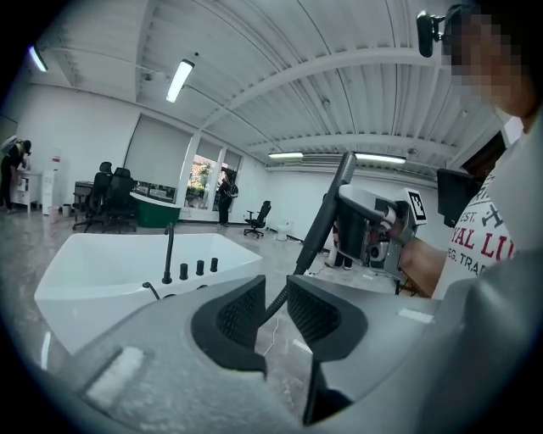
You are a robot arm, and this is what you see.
Give a pixel on the dark green tub, and its distance along the optical axis in m. If it isn't there, say can't see it.

[154, 211], 2.1 metres

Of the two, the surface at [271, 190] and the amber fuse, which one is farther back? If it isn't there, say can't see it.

can't see it

Is the surface at [362, 284] out past 5 metres from the camera?

no

